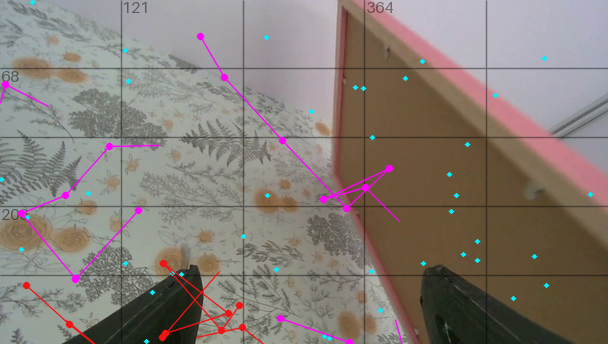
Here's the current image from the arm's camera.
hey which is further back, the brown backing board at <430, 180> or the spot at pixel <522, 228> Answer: brown backing board at <430, 180>
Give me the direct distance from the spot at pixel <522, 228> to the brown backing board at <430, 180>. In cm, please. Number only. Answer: 8.6
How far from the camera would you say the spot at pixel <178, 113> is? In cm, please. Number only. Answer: 49.8
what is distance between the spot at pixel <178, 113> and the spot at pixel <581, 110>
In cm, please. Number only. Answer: 89.0
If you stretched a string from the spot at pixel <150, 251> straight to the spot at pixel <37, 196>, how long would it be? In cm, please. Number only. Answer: 13.0
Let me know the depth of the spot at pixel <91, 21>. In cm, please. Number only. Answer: 51.1
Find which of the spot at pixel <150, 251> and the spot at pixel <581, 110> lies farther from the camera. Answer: spot at pixel <581, 110>
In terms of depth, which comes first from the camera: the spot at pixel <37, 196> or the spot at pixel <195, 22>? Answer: spot at pixel <37, 196>
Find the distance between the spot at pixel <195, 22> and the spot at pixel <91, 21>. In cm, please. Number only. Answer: 16.9
